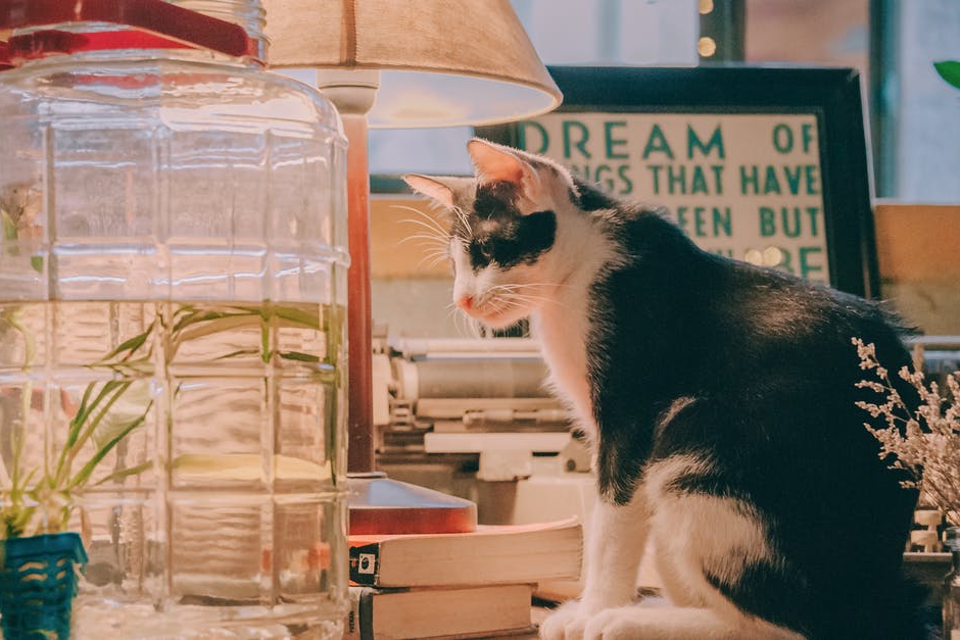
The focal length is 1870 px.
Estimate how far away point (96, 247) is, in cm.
113.1
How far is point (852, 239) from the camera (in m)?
1.943
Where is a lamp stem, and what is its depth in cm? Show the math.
Pixel: (358, 297)
Opposite edges: (358, 113), (361, 471)
Apparent size = √((361 − 358)² + (471 − 113)²) = 358 px
True size ≈ 26.0 cm
Distance = focal length × true size ÷ apparent size = 1870 × 26.0 ÷ 358 = 135.8 cm
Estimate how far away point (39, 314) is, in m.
1.119
